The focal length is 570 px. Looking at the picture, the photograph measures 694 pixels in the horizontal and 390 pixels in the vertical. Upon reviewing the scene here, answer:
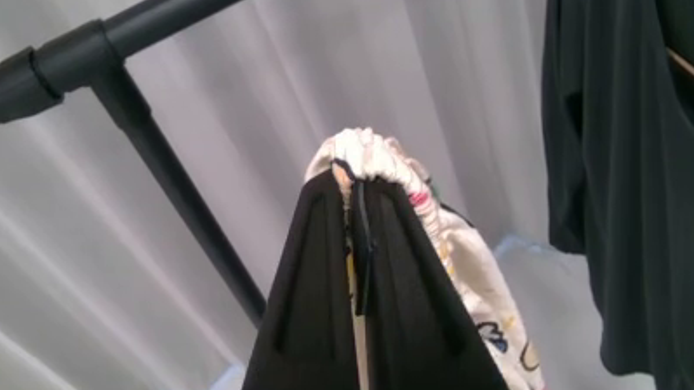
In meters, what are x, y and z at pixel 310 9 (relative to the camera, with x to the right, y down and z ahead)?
(-0.067, -0.331, 1.006)

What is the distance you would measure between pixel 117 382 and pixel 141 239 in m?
0.465

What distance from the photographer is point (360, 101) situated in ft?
3.785

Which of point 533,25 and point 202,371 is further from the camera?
point 202,371

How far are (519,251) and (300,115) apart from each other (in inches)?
29.52

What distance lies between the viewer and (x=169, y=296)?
1.291m

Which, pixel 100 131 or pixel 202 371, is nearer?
pixel 100 131

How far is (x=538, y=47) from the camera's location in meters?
1.130

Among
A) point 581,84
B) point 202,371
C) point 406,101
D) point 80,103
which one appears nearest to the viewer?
point 581,84

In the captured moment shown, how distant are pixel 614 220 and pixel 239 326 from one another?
99.2 centimetres

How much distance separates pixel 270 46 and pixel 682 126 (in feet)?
2.346

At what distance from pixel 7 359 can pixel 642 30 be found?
1.335m

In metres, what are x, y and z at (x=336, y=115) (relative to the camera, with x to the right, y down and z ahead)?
(-0.023, -0.159, 1.141)

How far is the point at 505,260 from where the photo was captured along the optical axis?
1.516m

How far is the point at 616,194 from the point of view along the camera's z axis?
1.975ft

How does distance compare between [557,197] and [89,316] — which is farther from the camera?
[89,316]

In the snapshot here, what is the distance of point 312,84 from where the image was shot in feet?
3.564

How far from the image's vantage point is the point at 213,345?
1436mm

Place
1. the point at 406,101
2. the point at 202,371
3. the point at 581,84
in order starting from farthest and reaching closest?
1. the point at 202,371
2. the point at 406,101
3. the point at 581,84

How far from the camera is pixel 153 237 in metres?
1.168

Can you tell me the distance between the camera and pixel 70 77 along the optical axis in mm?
275

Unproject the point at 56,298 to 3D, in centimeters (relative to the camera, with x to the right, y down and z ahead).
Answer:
(-64.2, 22.9, 118.6)

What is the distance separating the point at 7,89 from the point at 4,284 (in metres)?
1.021
